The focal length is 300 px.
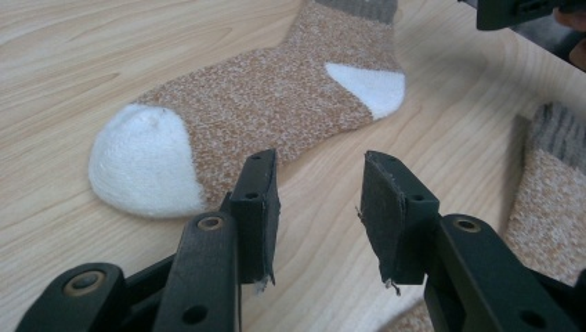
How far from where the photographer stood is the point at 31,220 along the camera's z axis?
13.9 cm

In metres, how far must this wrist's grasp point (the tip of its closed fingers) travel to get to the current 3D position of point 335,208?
0.065

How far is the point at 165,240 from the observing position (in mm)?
146

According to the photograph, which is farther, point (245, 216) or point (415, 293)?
point (415, 293)

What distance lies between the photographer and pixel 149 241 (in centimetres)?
14.5

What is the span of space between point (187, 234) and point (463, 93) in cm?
27.5

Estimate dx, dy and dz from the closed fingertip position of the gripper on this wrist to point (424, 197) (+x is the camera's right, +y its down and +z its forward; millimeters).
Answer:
(23, 0, -40)

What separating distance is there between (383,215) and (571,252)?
165 millimetres

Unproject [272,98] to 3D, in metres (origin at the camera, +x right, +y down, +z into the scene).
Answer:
(-0.013, -0.044, 0.198)

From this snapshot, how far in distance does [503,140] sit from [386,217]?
8.43 inches

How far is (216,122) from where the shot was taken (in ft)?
0.573

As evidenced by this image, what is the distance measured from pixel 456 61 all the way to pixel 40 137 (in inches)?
13.25

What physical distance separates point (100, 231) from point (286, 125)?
114mm

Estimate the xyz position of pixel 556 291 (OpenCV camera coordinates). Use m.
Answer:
(0.052, 0.025, 0.059)

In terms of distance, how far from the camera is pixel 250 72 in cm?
20.5

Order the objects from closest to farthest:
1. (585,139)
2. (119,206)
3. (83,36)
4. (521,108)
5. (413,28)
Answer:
(119,206) → (83,36) → (585,139) → (521,108) → (413,28)

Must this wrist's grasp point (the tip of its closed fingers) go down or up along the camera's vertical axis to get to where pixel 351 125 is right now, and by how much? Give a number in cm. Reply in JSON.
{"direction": "up", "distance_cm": 3.5}

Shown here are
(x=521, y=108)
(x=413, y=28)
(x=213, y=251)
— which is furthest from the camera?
(x=413, y=28)

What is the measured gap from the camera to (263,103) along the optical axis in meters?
0.194

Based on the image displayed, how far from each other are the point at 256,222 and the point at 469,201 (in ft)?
0.574

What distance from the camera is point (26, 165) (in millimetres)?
154

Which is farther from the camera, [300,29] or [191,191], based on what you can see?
[300,29]

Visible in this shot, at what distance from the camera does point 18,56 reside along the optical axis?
0.192m

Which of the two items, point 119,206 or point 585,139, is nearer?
point 119,206

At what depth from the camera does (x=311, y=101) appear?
0.666 feet

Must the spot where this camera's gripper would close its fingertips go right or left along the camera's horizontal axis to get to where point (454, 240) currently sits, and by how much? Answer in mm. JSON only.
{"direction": "right", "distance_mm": 24}

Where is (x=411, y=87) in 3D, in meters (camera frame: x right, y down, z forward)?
(0.100, -0.066, 0.253)
